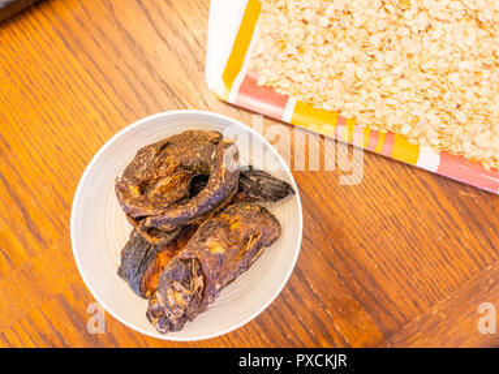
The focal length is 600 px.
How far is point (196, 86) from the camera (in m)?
0.550
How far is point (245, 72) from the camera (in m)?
0.530
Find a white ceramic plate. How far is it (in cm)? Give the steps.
Location: (115, 228)
Edge pixels: (73, 200), (295, 262)
Apparent span = √((295 - 73)² + (262 - 200)²) = 230 px
Actual span ≈ 18.5 cm
Distance = focal length · actual span / apparent span = 600 · 18.5 / 230 = 48.3 cm
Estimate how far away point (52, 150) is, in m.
0.557
